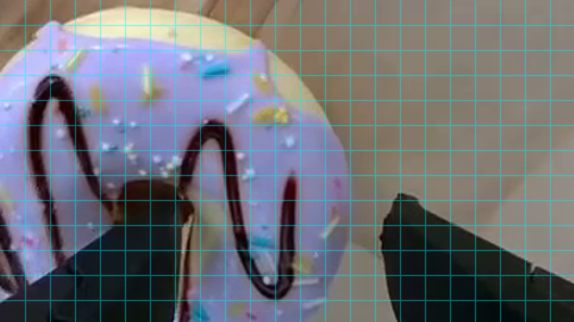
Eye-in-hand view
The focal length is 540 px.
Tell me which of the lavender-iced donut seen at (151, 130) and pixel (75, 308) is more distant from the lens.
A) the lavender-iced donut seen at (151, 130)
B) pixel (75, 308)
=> A)
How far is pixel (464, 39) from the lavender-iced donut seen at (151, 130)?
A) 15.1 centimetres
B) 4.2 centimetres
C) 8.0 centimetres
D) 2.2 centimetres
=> C)
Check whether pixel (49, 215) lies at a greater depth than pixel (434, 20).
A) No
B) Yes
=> A)
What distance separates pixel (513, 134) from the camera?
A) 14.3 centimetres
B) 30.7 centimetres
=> A)
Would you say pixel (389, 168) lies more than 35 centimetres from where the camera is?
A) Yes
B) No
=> B)
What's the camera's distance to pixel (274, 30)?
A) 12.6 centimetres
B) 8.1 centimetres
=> A)
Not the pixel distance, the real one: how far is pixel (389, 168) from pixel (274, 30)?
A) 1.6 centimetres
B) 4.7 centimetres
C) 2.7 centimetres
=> B)
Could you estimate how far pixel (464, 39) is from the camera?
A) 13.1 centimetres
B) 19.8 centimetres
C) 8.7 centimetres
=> A)
